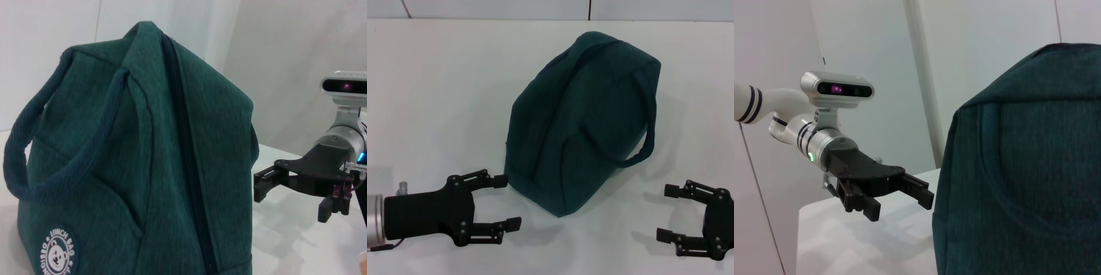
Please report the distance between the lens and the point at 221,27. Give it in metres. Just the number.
1.29

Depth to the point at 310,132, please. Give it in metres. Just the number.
1.41

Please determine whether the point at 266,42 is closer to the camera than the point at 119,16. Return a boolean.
false

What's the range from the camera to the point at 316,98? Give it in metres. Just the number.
1.39

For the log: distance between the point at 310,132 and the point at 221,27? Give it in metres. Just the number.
0.55

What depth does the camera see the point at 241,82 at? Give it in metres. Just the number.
1.44

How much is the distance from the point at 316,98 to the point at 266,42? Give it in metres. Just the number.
0.30

